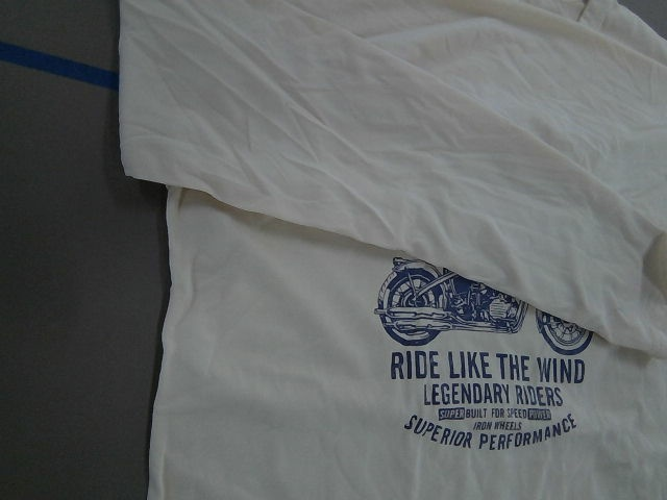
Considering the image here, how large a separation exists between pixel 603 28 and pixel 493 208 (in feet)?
0.66

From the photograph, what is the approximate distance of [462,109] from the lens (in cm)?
33.4

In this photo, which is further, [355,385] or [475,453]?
[475,453]

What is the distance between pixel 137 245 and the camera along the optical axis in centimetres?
26.2

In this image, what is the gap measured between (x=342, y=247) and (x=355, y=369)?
0.244 ft

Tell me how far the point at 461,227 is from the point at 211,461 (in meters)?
0.21

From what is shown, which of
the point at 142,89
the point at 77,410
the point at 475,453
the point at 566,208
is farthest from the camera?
the point at 566,208

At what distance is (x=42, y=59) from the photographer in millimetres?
256

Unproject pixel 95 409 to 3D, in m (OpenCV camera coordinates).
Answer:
(-0.122, 0.080, 0.247)

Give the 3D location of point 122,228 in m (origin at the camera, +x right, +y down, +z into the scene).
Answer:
(-0.114, -0.013, 0.261)

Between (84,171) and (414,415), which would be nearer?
(84,171)

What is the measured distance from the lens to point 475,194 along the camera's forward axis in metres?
0.33

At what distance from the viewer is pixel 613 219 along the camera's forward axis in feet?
1.21

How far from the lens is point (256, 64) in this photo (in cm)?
29.3

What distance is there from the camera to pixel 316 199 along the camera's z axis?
0.961 feet

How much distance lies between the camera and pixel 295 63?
301 mm

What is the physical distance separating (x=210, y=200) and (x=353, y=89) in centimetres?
11.8

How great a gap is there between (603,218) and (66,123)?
36.7 cm

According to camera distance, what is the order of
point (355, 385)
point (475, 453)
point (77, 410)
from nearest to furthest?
point (77, 410) < point (355, 385) < point (475, 453)

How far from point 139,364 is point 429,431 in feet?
0.58

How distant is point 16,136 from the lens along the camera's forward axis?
24.8 cm

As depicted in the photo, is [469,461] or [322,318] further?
[469,461]

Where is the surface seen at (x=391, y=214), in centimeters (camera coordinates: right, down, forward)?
(3.7, -2.5, 30.9)
